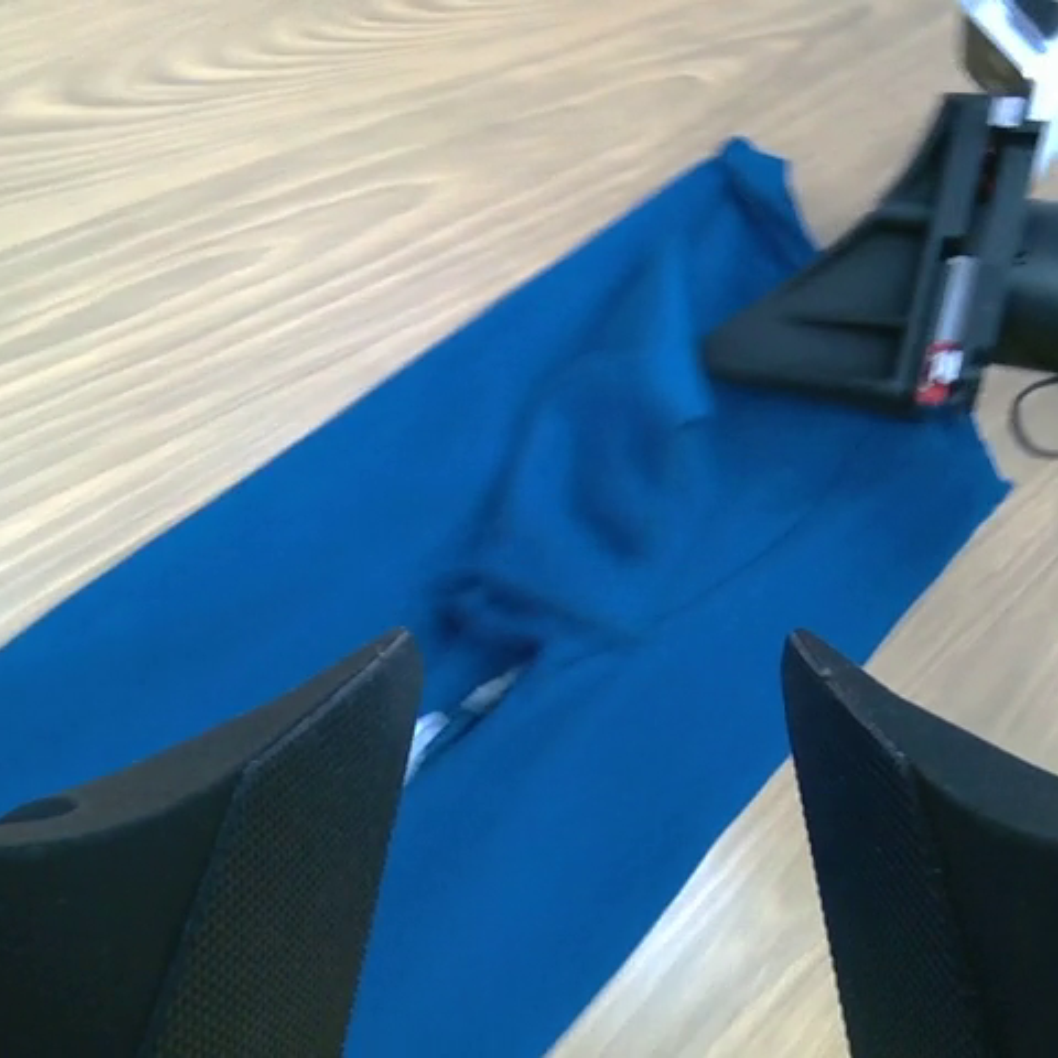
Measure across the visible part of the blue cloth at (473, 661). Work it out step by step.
True size ≈ 20.4 cm
Edge pixels: (315, 433), (654, 920)
Size in pixels = √((654 − 315)² + (920 − 433)²) = 593 px
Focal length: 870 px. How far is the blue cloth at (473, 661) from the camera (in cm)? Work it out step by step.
Distance = focal length × true size / size in pixels = 870 × 20.4 / 593 = 29.9 cm
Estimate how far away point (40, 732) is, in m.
0.243
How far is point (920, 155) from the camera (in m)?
0.277
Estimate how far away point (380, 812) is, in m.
0.125
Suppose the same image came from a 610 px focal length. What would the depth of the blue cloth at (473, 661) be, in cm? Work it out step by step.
Distance = focal length × true size / size in pixels = 610 × 20.4 / 593 = 21.0 cm
